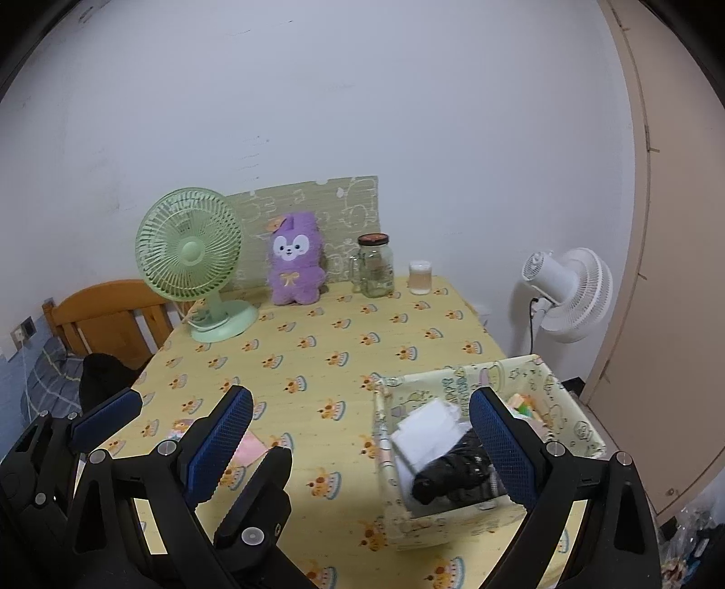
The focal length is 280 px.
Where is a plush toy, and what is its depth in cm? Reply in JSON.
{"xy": [297, 261], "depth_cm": 63.0}
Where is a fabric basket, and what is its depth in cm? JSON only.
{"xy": [576, 424], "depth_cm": 19.4}
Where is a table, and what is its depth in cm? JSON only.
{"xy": [345, 335], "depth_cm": 53.6}
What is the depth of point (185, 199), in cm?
38.8
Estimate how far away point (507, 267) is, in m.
0.788
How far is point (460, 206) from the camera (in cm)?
69.5
